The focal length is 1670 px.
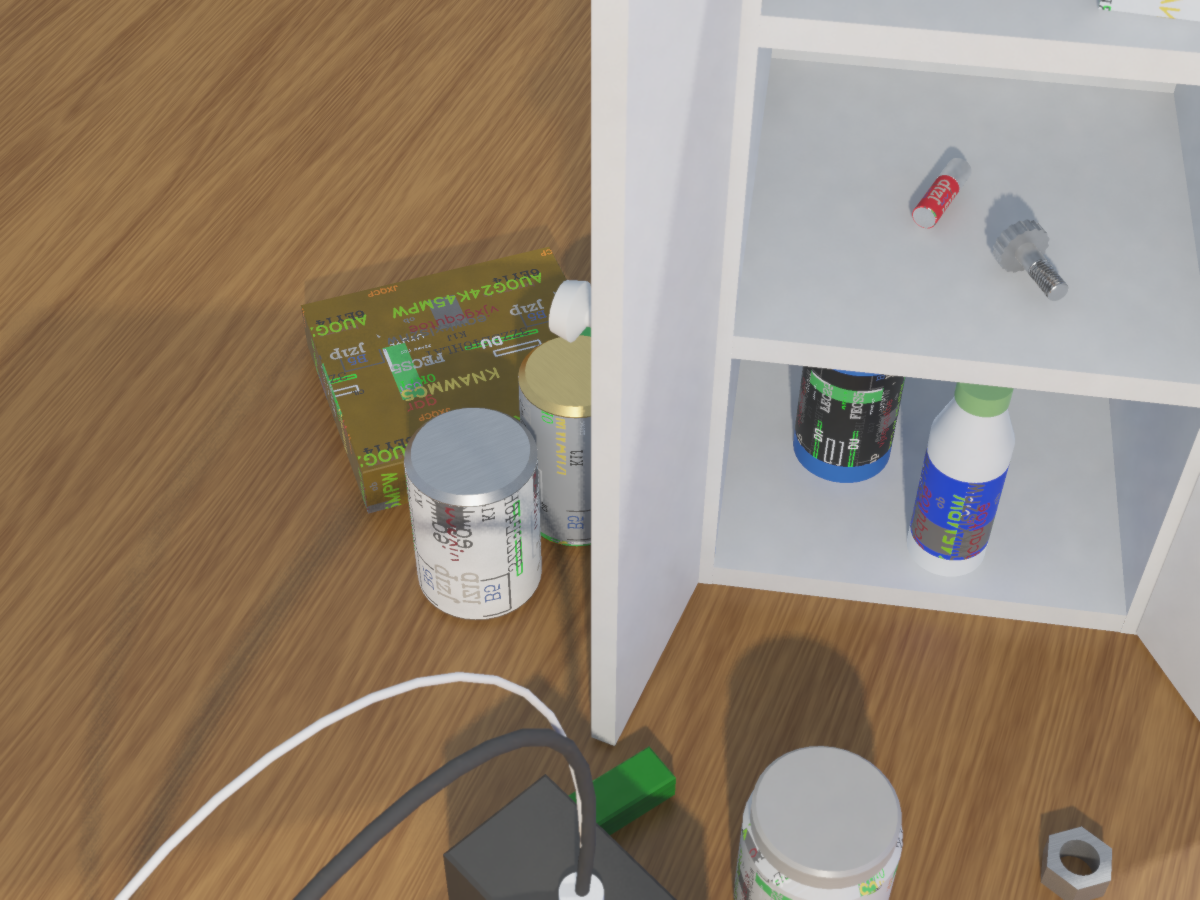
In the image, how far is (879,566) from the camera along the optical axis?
38.98 inches

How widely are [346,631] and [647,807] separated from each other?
21.1 centimetres

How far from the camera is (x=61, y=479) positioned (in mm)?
1056

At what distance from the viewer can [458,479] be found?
90.9 centimetres

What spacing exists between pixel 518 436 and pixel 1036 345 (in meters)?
0.283

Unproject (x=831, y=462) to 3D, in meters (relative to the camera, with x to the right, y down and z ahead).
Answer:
(0.142, 0.008, 1.024)

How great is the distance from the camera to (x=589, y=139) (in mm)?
1297

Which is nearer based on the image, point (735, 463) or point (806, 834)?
point (806, 834)

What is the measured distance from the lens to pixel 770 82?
100.1cm

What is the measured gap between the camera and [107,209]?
1.237 meters

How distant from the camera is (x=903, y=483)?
1035mm

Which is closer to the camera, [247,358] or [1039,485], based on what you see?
[1039,485]

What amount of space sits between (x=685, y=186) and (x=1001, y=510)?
0.401m

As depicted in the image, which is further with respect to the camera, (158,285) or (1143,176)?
(158,285)

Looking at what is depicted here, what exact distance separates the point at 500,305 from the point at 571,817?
1.371 feet

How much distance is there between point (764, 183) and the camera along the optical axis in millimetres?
936

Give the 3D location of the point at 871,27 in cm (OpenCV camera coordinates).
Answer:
(11.5, -17.9, 71.0)
